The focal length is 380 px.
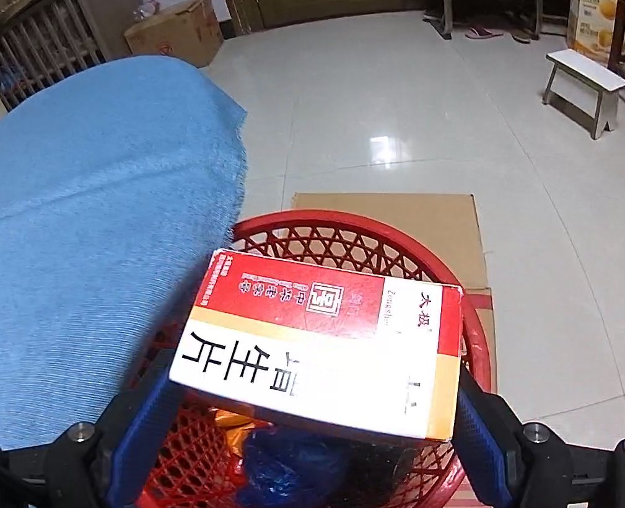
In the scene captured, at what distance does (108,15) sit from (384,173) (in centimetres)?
182.2

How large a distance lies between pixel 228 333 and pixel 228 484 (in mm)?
207

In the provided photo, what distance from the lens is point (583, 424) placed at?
579 mm

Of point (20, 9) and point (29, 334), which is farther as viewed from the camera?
point (20, 9)

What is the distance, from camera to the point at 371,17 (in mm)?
2070

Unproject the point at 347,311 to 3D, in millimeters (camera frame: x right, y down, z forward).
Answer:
(10, 17, 108)

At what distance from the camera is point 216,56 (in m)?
2.078

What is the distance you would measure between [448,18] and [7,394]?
2124 mm

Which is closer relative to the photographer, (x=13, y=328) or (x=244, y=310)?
(x=244, y=310)

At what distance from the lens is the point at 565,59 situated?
41.47 inches

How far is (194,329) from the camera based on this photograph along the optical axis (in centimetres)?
10.8

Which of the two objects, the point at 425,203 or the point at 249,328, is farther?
the point at 425,203

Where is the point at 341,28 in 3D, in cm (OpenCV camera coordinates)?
(18.4, -136.3, 201.6)

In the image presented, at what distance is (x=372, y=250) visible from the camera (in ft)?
0.901

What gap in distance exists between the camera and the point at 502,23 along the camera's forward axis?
177.6 centimetres

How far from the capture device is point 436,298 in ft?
0.353

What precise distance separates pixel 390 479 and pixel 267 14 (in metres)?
2.634

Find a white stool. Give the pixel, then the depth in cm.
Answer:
[585, 90], 101.2 cm
